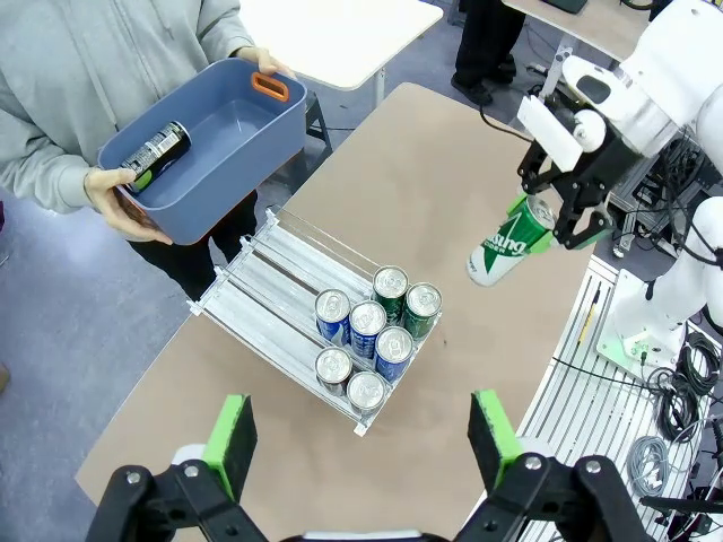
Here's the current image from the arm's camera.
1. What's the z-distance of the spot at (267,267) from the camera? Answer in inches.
29.1
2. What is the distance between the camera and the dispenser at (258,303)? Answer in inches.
27.9
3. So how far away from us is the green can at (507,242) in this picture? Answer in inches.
18.2
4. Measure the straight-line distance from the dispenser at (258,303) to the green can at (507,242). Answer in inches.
17.5
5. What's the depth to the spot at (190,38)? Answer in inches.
21.9
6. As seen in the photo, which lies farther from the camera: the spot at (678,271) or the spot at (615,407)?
spot at (615,407)
